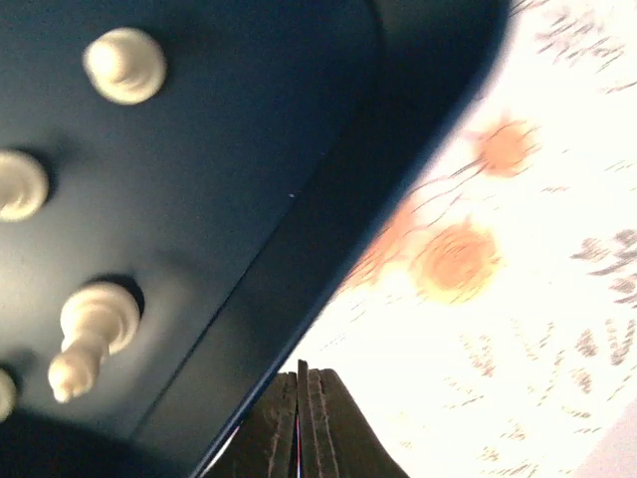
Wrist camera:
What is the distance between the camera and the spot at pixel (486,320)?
14.8 centimeters

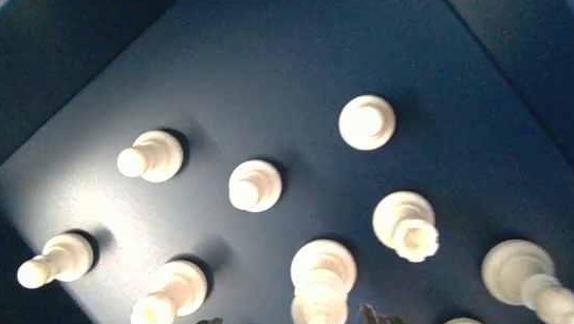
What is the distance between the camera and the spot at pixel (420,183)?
13.8 centimeters

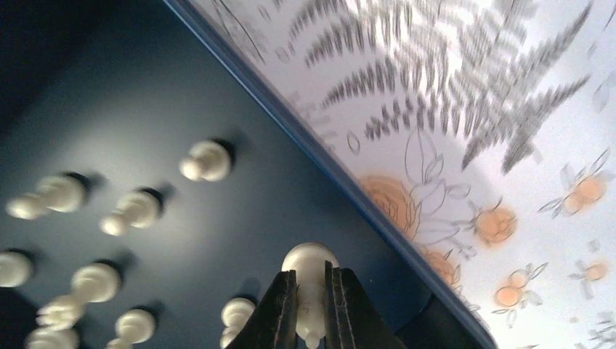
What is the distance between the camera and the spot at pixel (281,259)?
14.2 centimeters

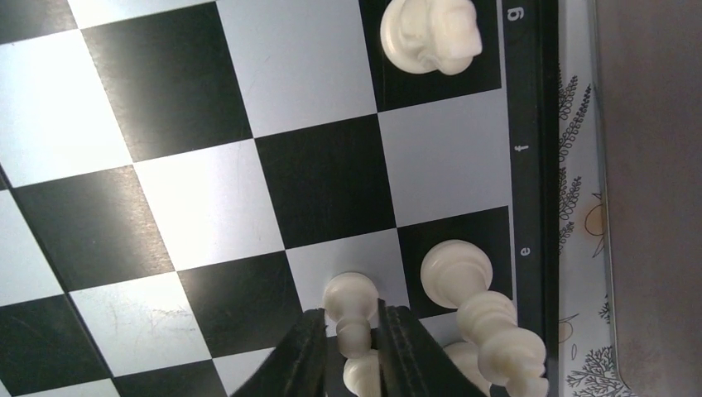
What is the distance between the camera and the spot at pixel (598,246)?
12.4 centimeters

